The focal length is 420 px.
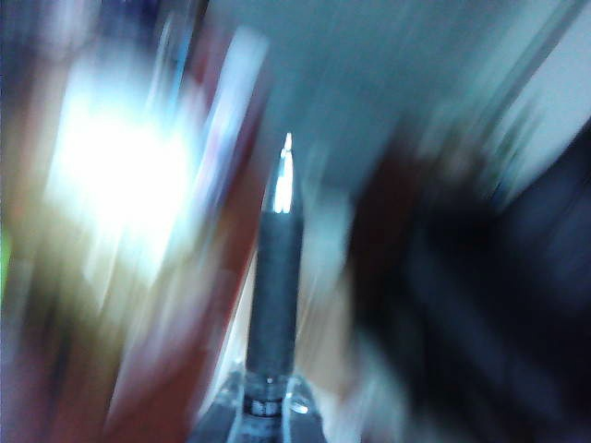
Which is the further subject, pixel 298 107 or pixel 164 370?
pixel 298 107

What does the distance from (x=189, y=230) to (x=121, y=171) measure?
0.224ft

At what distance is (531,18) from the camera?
64.51 inches

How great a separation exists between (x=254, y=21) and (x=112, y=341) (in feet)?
4.23

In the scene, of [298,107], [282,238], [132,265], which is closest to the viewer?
[282,238]

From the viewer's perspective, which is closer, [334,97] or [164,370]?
[164,370]

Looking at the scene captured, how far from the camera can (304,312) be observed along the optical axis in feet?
1.05

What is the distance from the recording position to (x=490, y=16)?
5.203ft

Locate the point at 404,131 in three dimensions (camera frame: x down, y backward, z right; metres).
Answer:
(-0.356, -1.639, 0.393)

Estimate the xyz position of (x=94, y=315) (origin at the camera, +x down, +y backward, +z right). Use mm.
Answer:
(65, -297, -147)

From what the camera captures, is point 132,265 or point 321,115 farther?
point 321,115

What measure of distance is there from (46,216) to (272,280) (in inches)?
10.09

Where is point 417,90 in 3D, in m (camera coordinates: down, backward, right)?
(-0.533, -1.699, 0.463)

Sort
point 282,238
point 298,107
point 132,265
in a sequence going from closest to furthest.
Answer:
point 282,238
point 132,265
point 298,107

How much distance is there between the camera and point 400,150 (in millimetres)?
1582

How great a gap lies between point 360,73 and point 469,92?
52.7 centimetres

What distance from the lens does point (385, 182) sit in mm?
1634

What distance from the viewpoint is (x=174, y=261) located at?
309mm

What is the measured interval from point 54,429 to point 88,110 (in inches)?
9.57

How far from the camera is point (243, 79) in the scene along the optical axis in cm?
39.3

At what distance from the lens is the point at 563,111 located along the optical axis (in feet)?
5.22

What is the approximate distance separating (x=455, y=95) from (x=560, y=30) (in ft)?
1.46

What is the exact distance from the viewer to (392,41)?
1541mm
